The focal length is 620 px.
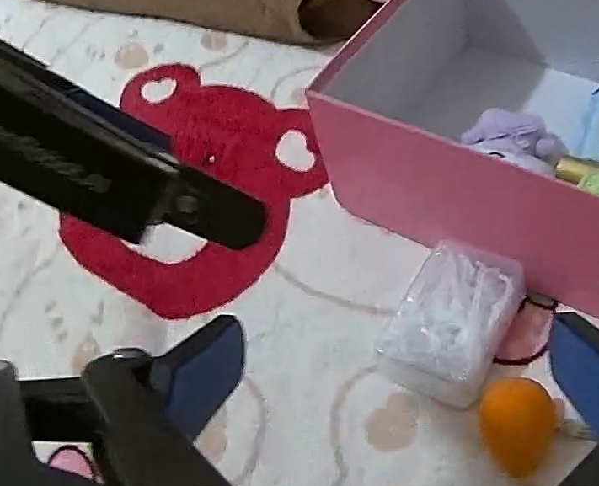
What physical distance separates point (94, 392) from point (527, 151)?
365mm

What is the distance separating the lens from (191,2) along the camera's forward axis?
589 millimetres

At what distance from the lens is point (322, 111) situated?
1.170 feet

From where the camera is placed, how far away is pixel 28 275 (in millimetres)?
456

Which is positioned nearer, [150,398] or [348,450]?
[150,398]

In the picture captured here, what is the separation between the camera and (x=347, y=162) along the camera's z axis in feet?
1.263

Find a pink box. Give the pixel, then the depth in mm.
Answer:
[537,225], 313 mm

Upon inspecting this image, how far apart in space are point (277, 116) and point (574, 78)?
24.4 centimetres

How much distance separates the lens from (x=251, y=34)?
575mm

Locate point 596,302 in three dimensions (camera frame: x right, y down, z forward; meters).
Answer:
(0.169, 0.037, 0.332)

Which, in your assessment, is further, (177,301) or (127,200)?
(177,301)

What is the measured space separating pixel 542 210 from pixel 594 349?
20.7cm

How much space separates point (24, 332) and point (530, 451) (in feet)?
1.124

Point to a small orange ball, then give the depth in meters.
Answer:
(516, 414), 0.295 meters

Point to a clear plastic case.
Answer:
[453,330]

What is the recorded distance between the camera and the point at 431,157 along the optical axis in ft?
1.062

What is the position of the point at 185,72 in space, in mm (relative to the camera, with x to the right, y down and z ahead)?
(-110, -157, 569)

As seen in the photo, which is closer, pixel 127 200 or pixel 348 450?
pixel 127 200

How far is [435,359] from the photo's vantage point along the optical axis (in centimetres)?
33.5

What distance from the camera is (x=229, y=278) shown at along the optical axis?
1.390 ft
